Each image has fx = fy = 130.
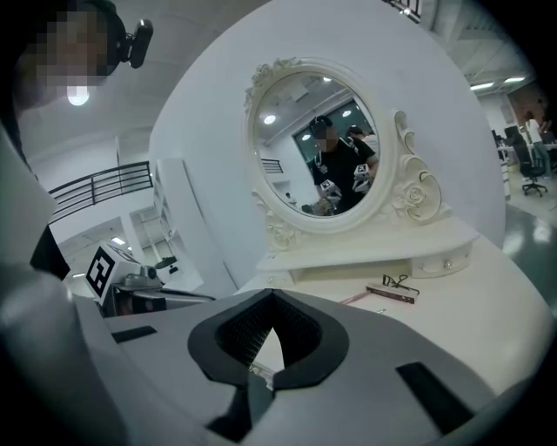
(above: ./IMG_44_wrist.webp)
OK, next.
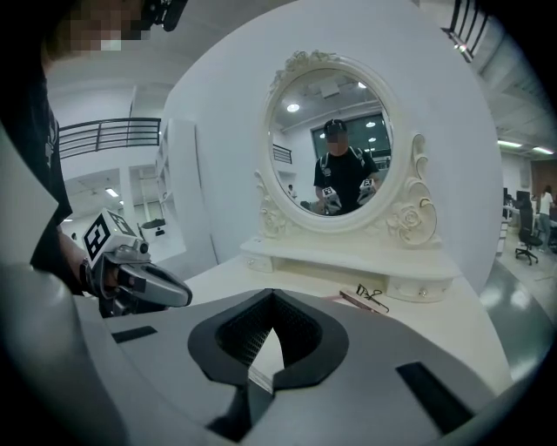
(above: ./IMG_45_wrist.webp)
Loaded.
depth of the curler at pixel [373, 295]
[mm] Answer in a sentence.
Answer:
From the lens, the curler at pixel [373, 295] is about 278 millimetres away.
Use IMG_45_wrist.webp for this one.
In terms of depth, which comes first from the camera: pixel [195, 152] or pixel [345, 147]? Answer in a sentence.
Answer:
Out of pixel [195, 152] and pixel [345, 147], closest to the camera is pixel [345, 147].
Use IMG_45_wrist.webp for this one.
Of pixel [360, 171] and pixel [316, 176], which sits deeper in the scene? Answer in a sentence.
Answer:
Between pixel [360, 171] and pixel [316, 176], the one lying at greater depth is pixel [316, 176].
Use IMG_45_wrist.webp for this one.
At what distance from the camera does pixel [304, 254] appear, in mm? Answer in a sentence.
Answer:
Relative to the camera, pixel [304, 254] sits at a depth of 413 millimetres.
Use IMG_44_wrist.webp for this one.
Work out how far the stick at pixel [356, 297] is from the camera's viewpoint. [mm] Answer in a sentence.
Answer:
The range from the camera to the stick at pixel [356, 297] is 288 millimetres.
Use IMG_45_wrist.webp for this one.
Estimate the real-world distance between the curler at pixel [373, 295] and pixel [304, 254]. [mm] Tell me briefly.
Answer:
Straight-line distance, the curler at pixel [373, 295] to pixel [304, 254]: 236 millimetres.
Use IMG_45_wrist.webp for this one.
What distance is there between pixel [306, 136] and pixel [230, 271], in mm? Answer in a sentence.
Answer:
Pixel [306, 136] and pixel [230, 271] are 650 millimetres apart.
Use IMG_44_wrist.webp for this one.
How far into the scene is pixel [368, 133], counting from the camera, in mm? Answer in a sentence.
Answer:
In camera coordinates, pixel [368, 133] has a depth of 301 millimetres.
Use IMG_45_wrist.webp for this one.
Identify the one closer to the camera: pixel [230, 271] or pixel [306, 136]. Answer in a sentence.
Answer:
Measured from the camera, the closer of pixel [230, 271] and pixel [306, 136] is pixel [306, 136].
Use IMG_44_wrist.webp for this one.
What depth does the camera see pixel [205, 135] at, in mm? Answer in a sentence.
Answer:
The estimated depth of pixel [205, 135] from the camera is 766 millimetres.
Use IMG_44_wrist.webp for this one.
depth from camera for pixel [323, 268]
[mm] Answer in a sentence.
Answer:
In camera coordinates, pixel [323, 268] has a depth of 499 millimetres.
